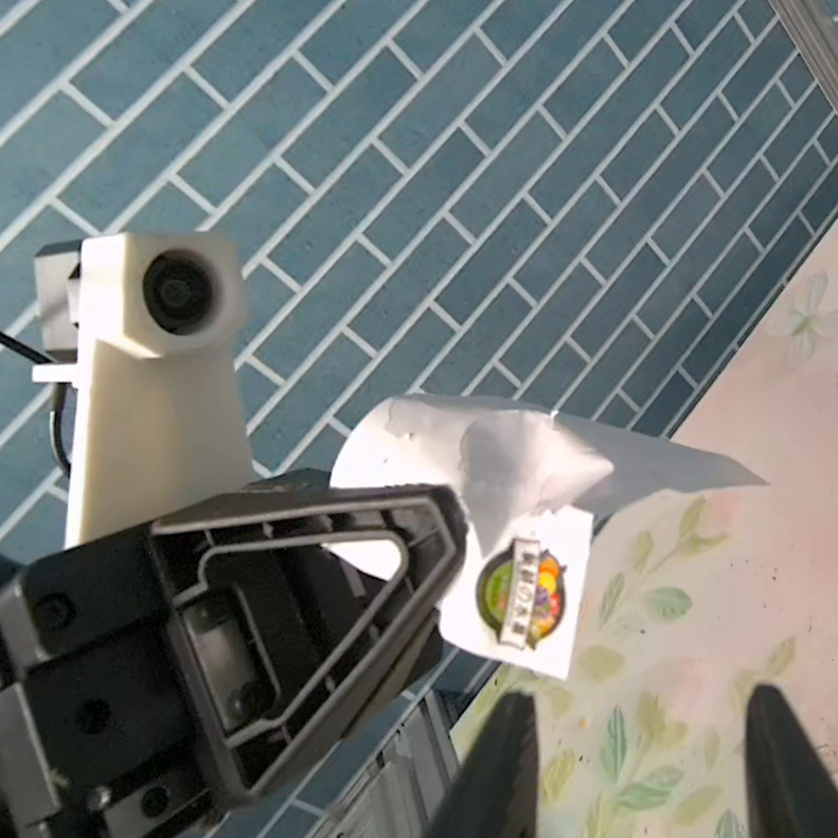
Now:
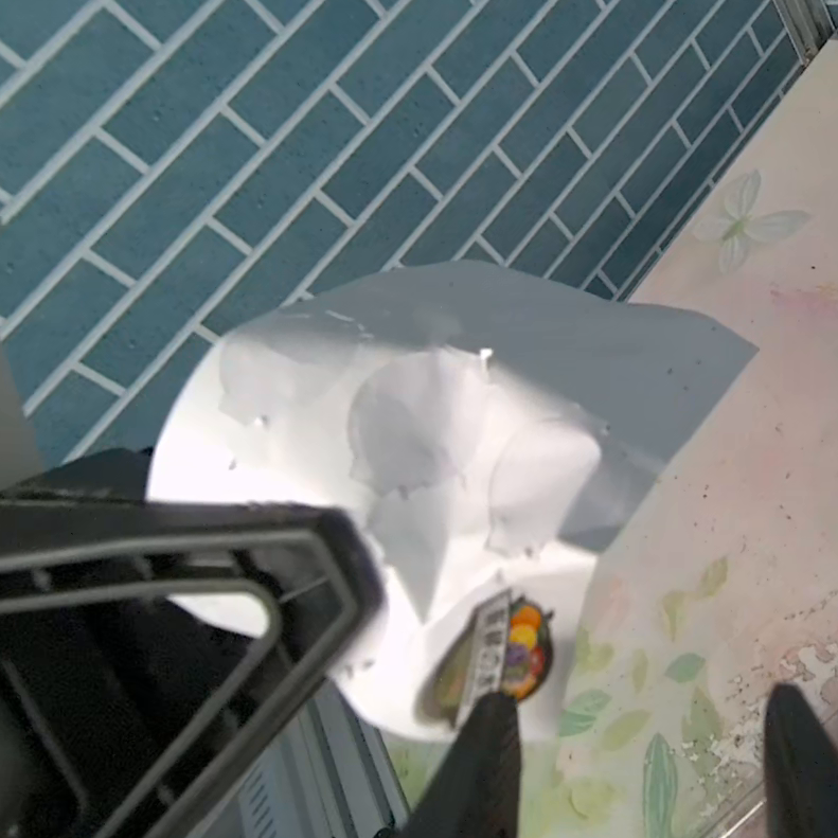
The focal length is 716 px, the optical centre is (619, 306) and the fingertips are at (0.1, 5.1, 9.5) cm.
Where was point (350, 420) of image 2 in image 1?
[462, 439]
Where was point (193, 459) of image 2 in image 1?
[362, 456]
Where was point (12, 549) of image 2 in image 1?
[251, 511]
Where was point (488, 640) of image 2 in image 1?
[524, 576]
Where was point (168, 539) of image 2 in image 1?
[343, 505]
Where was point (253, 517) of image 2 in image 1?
[395, 491]
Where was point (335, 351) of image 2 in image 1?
[458, 404]
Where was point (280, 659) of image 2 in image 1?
[406, 588]
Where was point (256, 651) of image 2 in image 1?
[391, 584]
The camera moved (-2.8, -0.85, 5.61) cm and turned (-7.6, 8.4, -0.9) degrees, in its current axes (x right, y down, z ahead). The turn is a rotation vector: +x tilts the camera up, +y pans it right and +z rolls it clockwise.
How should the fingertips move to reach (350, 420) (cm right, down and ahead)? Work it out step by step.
Match in image 1: (462, 439)
Lens distortion: small, but non-square pixels can throw off triangulation
Depth ≈ 10.2 cm
Right of the camera = (x - centre x) × depth / focal length = (350 - 619) × 10.2 / 716 = -3.8 cm
Down from the camera = (y - centre y) × depth / focal length = (420 - 306) × 10.2 / 716 = 1.6 cm
Offset = (right, down, depth) - fingertips = (-3.8, 1.6, 10.2) - (0.1, 5.1, 9.5) = (-3.9, -3.5, 0.7) cm
If I closed now, would that point be between the fingertips? no
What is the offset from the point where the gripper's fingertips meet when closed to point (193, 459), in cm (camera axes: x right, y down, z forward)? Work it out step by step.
Match in image 1: (362, 456)
Lens distortion: small, but non-square pixels can throw off triangulation
Depth ≈ 10.3 cm
Right of the camera ≈ -6.2 cm
Down from the camera ≈ 2.0 cm
Offset = (right, down, depth) - fingertips = (-6.2, 2.0, 10.3) - (0.1, 5.1, 9.5) = (-6.3, -3.1, 0.8) cm
If I closed now, would that point be between the fingertips? no
